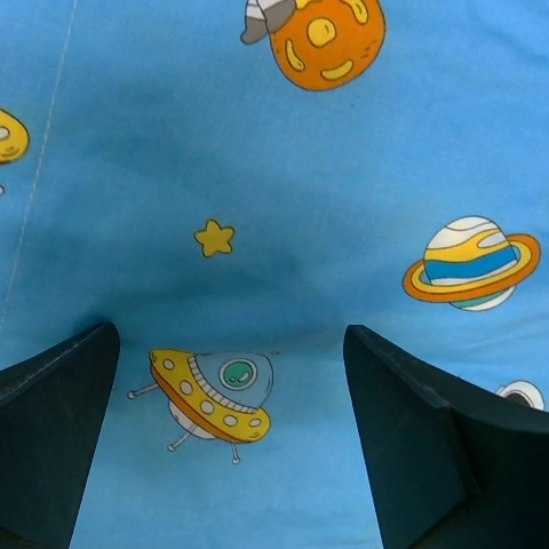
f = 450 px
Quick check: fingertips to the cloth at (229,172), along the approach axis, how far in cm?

3.2 cm

